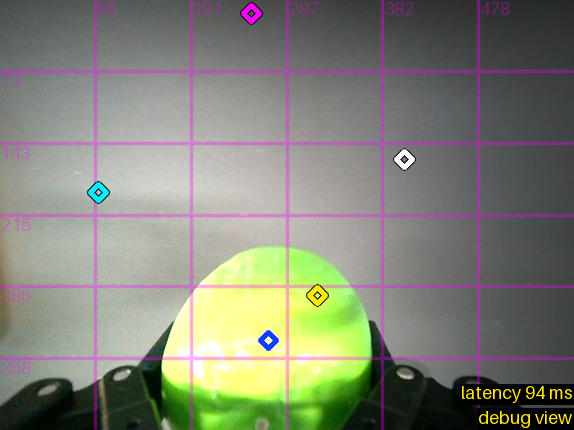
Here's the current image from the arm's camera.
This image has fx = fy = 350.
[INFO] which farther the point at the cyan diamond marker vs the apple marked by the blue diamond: the point at the cyan diamond marker
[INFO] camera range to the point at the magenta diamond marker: 30 cm
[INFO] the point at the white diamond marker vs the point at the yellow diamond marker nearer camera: the point at the yellow diamond marker
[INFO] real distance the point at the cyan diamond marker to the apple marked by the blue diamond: 29 cm
